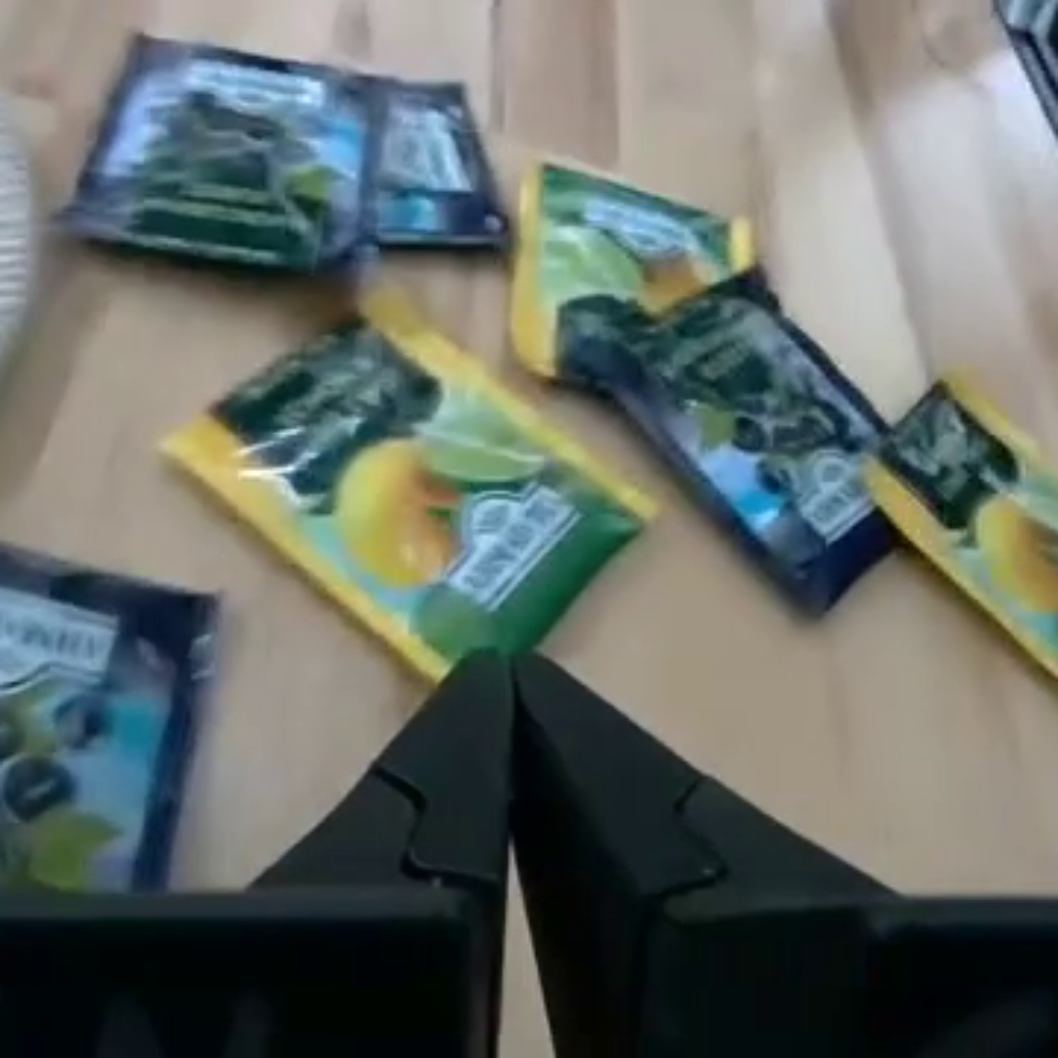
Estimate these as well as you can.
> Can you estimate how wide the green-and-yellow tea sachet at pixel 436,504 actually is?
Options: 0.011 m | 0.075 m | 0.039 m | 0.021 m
0.075 m
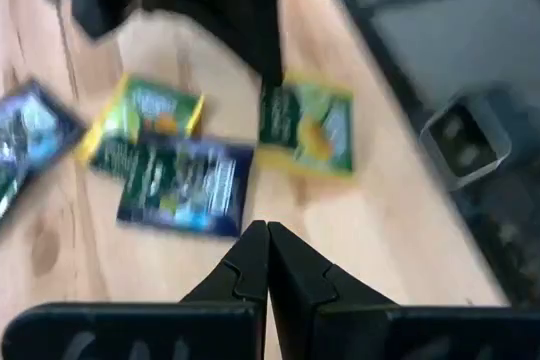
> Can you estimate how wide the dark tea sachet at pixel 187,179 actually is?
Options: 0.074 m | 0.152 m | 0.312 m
0.074 m
